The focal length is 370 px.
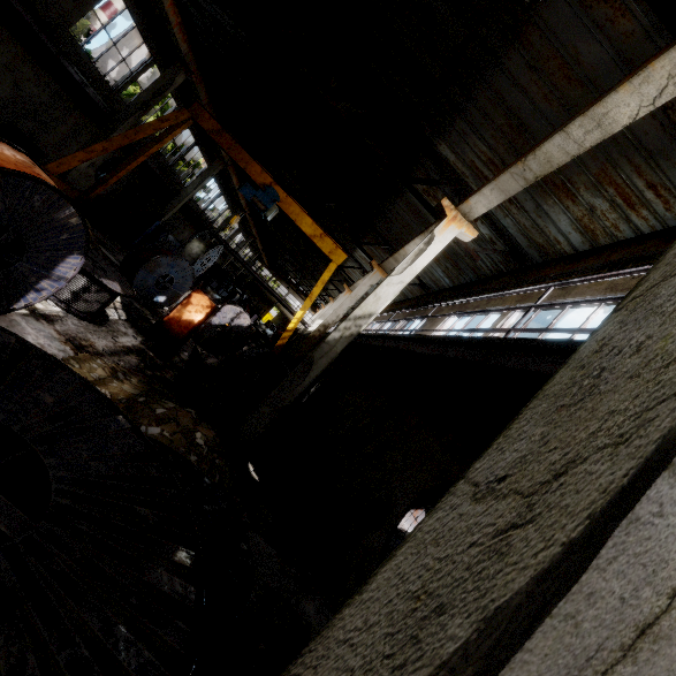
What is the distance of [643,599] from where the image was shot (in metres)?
0.77

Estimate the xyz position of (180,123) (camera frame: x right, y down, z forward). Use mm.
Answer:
(-6917, -9388, 15873)

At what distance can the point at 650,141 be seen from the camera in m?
6.39

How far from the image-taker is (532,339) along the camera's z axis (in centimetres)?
273

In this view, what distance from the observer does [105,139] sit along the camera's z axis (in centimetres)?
1441

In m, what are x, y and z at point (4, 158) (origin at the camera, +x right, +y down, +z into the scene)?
(-3.73, -2.01, 4.04)

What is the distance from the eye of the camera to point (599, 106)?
4.85 metres

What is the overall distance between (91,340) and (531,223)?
1098 cm

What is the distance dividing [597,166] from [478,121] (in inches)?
115

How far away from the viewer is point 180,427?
587cm

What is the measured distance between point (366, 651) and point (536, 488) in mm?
608

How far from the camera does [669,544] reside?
78 cm

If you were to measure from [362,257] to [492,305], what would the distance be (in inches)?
560

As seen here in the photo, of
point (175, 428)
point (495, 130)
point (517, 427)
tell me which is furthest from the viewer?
point (495, 130)

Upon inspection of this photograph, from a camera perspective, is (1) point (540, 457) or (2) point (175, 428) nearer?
(1) point (540, 457)

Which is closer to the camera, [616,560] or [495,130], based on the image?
[616,560]

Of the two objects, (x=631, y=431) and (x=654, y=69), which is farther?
(x=654, y=69)

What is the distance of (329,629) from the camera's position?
1.14 meters

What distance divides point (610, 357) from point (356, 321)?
25.3 feet

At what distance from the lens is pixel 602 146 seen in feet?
23.2

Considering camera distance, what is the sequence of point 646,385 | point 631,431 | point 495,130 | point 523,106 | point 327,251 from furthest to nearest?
point 327,251, point 495,130, point 523,106, point 646,385, point 631,431

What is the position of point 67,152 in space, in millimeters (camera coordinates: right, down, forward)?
(-13620, -9344, 18220)

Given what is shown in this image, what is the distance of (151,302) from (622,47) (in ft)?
42.1
